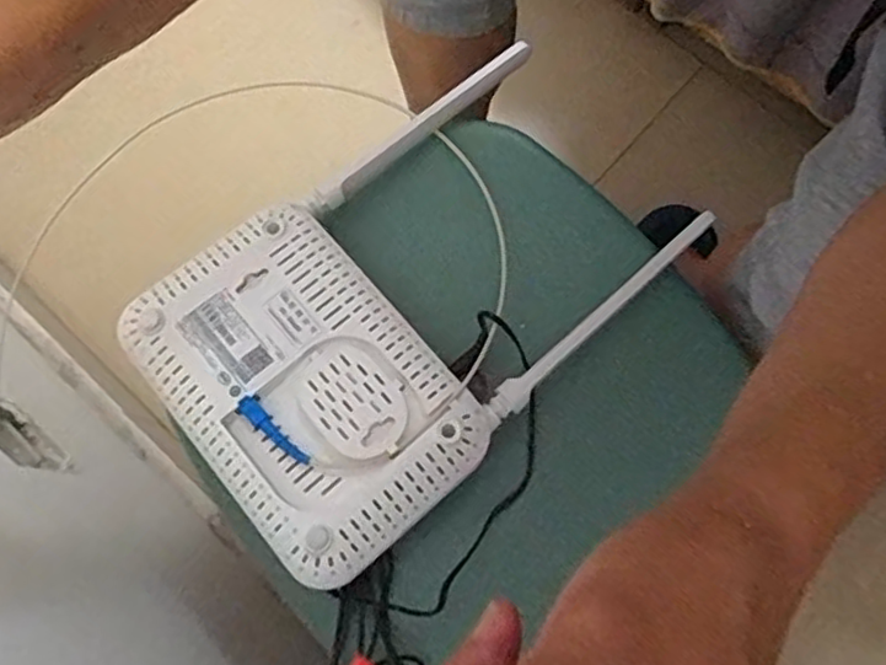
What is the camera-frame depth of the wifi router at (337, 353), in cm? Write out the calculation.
Edge pixels: (291, 578), (707, 213)
Real size parallel to the image plane: about 29.8 cm
Size in the image = sqrt((707 - 291)^2 + (578 - 213)^2) = 553 px
Focal length: about 770 px
Depth = focal length * real size / size in the image = 770 * 29.8 / 553 = 41.5 cm
